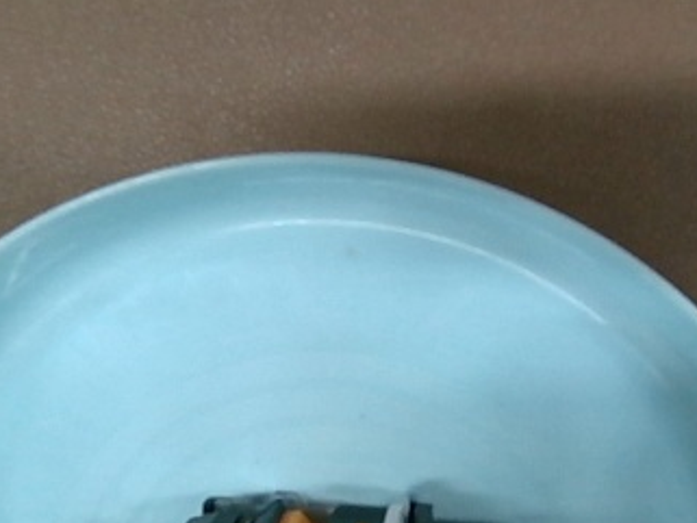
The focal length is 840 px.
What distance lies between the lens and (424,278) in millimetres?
144

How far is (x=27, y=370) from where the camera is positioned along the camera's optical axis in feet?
0.502

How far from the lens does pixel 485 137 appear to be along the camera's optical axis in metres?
0.147

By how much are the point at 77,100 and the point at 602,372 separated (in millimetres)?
104

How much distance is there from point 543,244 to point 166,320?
0.067 metres

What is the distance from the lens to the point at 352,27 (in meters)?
0.148

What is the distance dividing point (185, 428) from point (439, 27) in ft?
0.275

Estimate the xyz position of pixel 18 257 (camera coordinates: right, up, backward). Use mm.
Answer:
(-53, 0, -143)

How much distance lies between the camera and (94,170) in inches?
6.17

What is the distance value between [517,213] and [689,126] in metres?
0.038

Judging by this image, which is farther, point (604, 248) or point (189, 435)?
point (189, 435)

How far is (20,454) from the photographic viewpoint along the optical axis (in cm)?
15.7

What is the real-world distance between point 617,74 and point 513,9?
21 mm

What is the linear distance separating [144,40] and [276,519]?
86 mm

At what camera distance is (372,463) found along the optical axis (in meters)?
0.150

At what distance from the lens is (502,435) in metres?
0.146

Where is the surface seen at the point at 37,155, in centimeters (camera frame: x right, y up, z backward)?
(-5.5, 1.9, -15.8)

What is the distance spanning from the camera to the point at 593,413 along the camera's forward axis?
0.143m

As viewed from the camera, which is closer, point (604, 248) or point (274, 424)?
point (604, 248)

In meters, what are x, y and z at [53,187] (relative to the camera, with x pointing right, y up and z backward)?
(-0.052, 0.013, -0.158)
